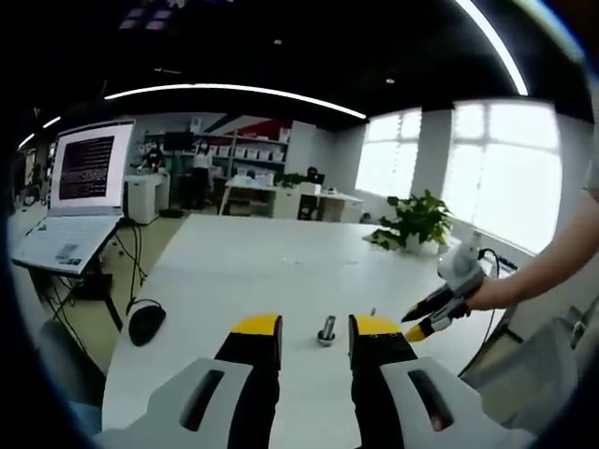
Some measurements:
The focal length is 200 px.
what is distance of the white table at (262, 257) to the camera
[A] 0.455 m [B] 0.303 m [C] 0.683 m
C
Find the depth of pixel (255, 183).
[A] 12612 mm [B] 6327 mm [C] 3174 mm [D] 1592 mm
C
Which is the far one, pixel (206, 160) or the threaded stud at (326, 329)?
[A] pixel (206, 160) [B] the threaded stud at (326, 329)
A
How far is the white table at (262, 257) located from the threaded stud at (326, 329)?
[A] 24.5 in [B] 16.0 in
B
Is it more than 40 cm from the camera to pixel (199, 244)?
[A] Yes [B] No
A
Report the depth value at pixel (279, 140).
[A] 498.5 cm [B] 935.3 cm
A
